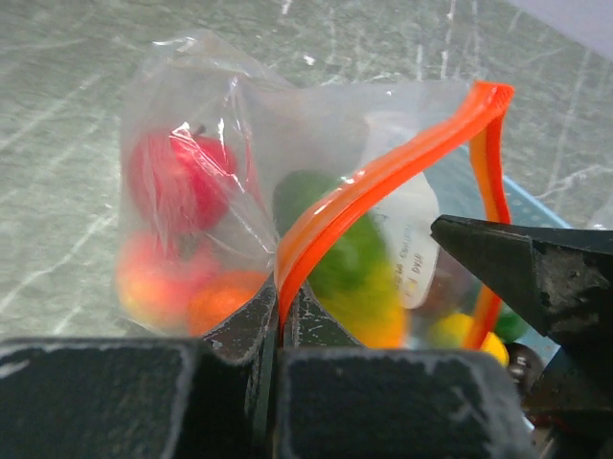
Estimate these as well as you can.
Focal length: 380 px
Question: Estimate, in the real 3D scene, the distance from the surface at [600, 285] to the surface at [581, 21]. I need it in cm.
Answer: around 67.2 cm

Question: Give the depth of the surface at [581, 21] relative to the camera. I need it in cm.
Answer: around 59.6 cm

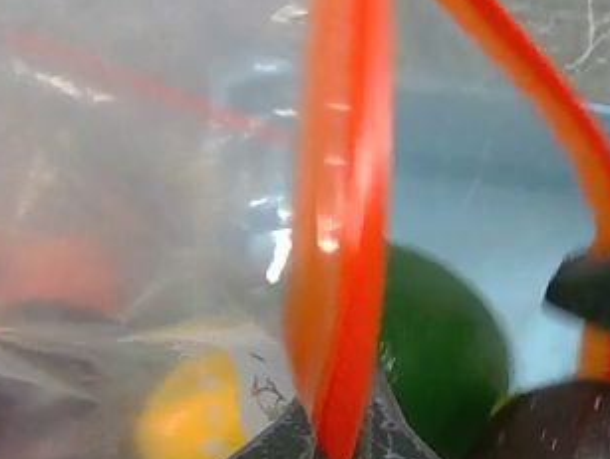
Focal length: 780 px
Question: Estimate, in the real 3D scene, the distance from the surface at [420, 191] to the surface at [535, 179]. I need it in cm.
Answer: around 8.4 cm

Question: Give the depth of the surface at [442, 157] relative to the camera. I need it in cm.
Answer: around 50.9 cm

